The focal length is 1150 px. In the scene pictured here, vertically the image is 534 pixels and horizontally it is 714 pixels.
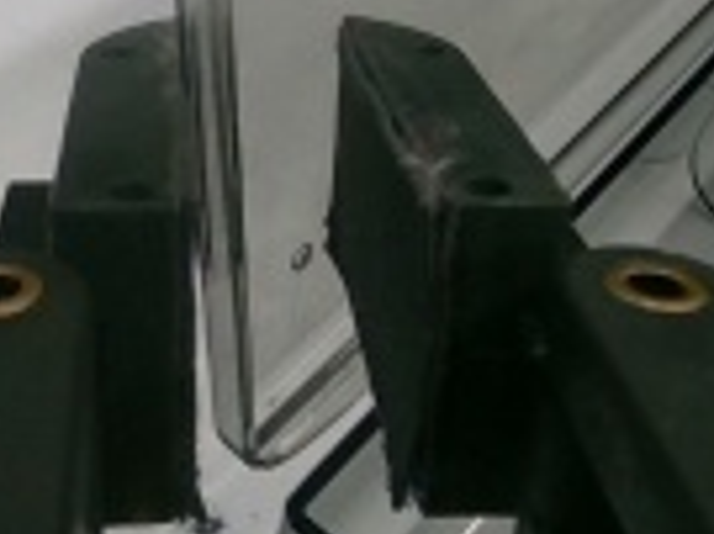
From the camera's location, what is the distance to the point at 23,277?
75 mm

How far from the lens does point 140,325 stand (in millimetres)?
79

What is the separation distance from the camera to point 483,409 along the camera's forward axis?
86mm

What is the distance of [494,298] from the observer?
8.4cm

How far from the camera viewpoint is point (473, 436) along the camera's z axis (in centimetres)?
8.6

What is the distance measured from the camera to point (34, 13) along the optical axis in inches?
8.63

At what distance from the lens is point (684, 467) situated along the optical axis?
0.206 ft
